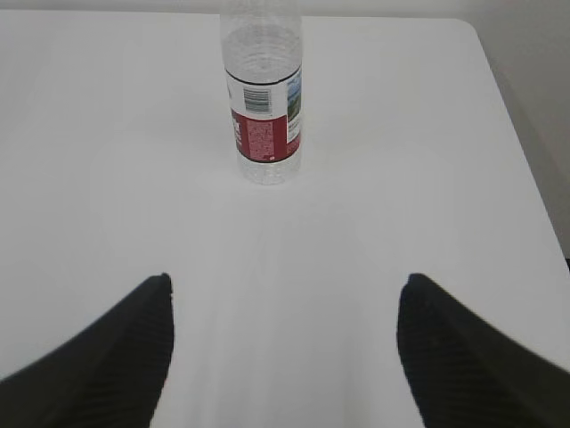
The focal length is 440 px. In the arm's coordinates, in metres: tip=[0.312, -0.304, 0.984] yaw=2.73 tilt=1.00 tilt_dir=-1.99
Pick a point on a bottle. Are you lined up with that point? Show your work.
Bottle: pixel (264, 98)
Going straight down, the gripper lands at: (275, 405)
Gap right in the picture ≈ -0.009 m
Gap up in the picture ≈ 0.208 m
Picture right, in the arm's axes = (cos(yaw), sin(yaw)) = (cos(2.73), sin(2.73)) = (-0.916, 0.400)
Picture up, in the arm's axes = (-sin(yaw), cos(yaw)) = (-0.400, -0.916)
Move = gap right × picture right + gap up × picture up = -0.009 × (-0.916, 0.400) + 0.208 × (-0.400, -0.916) = (-0.075, -0.194) m
Target = tip + move = (0.312, -0.304) + (-0.075, -0.194) = (0.237, -0.498) m
Length of the move = √((-0.075)² + (-0.194)²) = 0.208 m
Lined up (within 0.02 m)? 0.208 ≥ 0.02, so no
